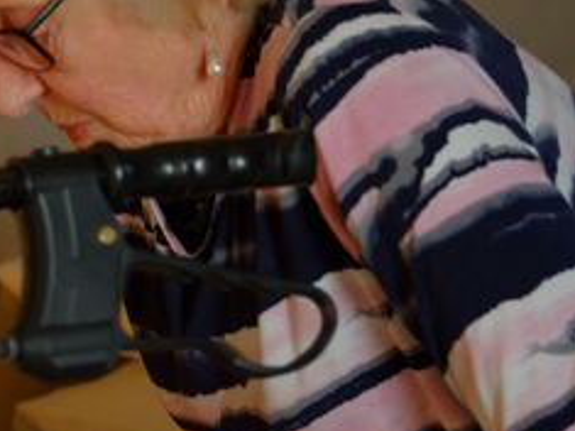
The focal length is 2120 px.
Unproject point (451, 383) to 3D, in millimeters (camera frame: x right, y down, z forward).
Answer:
(89, 91, 1164)

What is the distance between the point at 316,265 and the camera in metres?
1.23

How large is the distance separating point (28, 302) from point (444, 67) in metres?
0.31

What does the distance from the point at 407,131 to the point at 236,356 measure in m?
0.19

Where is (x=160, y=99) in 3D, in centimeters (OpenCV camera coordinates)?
(-8, -7, 130)

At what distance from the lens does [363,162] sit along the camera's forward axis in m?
1.15

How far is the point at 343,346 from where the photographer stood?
1.24 meters

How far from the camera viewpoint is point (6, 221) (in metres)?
2.35

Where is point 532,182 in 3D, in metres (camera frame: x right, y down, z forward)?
(0.13, -0.02, 1.13)

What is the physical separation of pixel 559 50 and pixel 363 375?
1.46 meters

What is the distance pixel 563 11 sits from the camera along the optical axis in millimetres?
2643

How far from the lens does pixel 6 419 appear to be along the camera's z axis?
2341 millimetres

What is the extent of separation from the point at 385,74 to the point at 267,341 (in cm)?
19

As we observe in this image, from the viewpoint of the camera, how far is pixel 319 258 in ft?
4.05

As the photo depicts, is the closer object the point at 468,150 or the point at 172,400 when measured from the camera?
the point at 468,150

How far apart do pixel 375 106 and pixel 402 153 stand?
0.03 metres

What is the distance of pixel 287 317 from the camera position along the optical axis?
1.26m

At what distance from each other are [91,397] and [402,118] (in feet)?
3.75

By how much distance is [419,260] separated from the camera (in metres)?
1.12

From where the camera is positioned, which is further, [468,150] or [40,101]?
[40,101]
